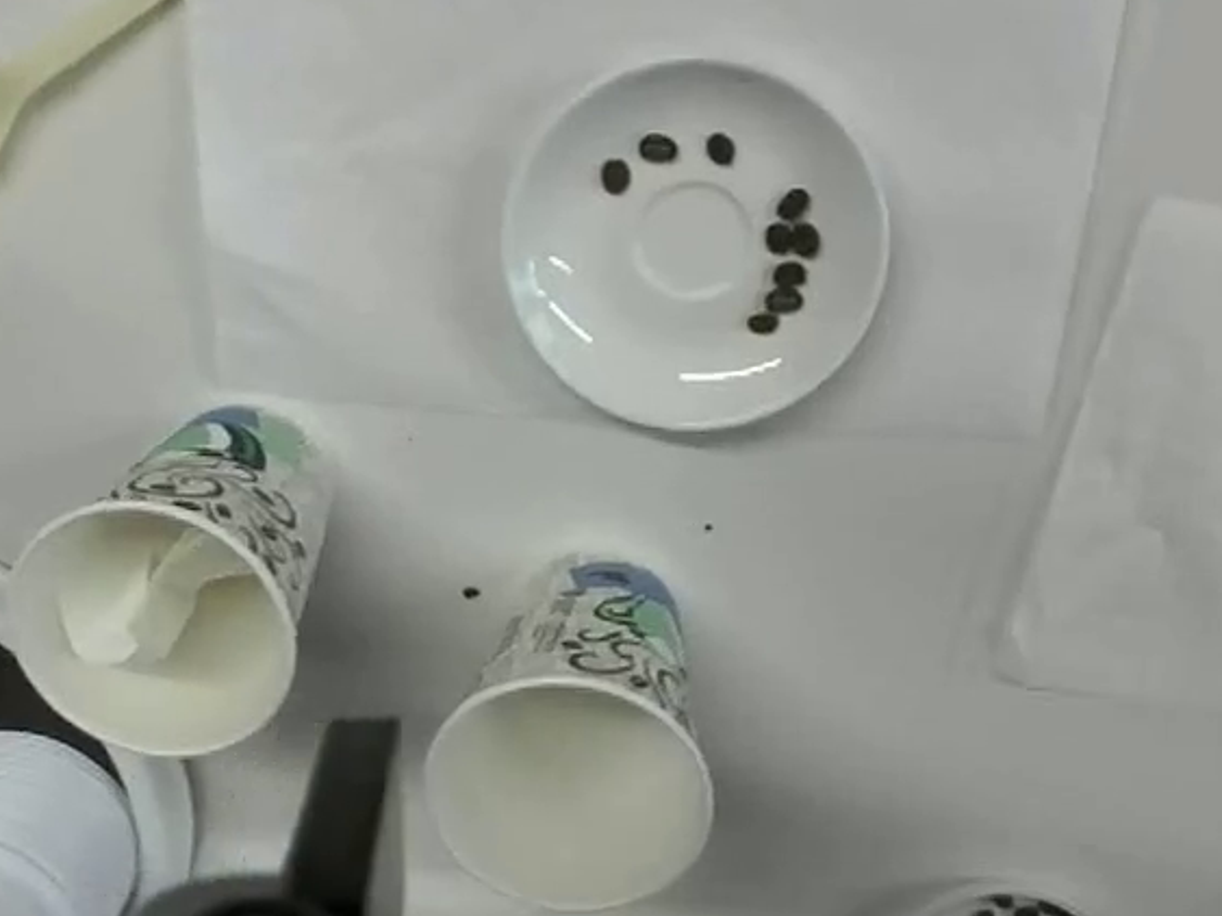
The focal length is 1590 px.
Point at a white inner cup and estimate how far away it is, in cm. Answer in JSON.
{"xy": [181, 704], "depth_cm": 50.8}
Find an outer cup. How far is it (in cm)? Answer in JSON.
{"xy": [567, 765], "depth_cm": 51.1}
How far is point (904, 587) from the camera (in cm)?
56.6
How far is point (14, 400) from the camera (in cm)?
57.7
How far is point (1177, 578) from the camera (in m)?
0.550
